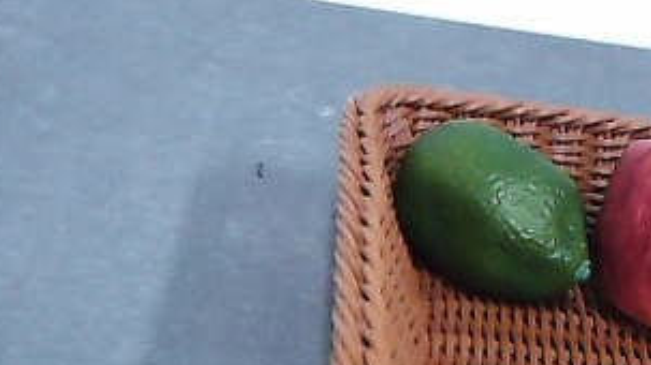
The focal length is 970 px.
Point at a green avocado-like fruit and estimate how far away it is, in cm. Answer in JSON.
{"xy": [490, 211], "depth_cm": 35.0}
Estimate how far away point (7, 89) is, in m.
0.483
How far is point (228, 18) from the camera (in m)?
0.628
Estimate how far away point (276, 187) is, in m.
0.446
